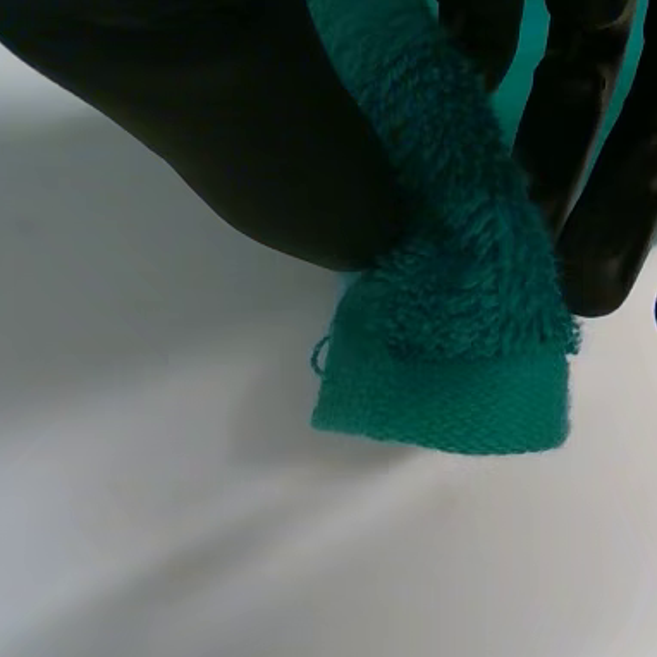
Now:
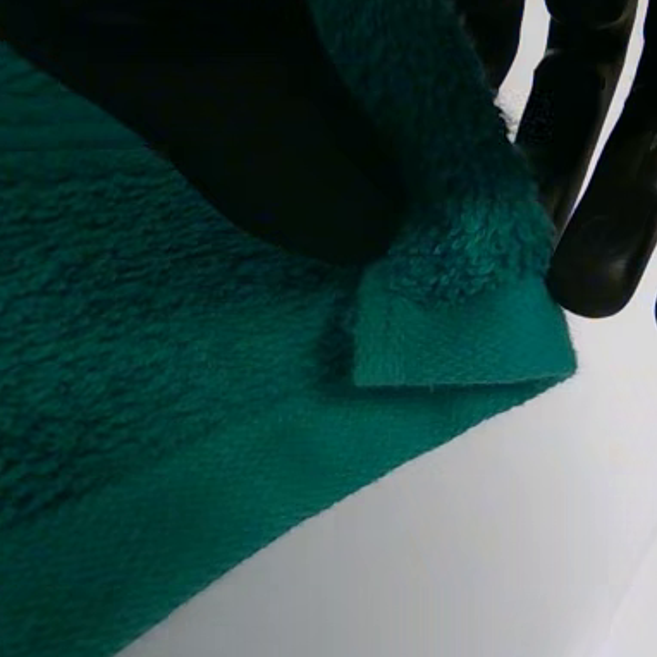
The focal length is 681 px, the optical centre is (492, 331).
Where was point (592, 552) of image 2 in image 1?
out of view
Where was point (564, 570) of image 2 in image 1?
out of view
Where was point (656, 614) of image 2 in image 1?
out of view
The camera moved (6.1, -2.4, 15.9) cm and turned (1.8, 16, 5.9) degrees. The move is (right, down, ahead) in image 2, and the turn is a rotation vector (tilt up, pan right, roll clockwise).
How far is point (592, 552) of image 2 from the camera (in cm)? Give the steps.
Match in image 1: out of view, so can't triangulate
Estimated depth ~ 24.2 cm
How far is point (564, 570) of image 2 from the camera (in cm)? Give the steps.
Match in image 1: out of view, so can't triangulate
Estimated depth ~ 22.8 cm
